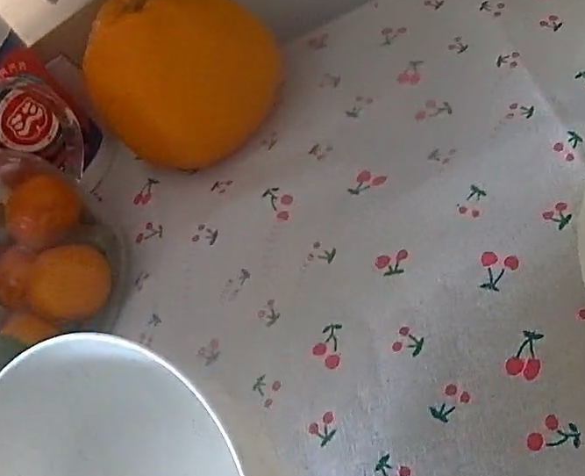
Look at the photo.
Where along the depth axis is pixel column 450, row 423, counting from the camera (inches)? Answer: The depth is 8.0 inches.
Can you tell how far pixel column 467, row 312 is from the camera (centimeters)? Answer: The depth is 22.4 centimeters.
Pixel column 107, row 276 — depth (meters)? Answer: 0.300 meters.
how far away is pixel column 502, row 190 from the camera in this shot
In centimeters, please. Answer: Its depth is about 24.4 centimeters.
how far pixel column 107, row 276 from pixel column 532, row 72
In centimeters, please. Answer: Close to 21.5 centimeters.
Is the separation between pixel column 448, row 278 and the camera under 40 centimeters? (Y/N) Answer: Y.
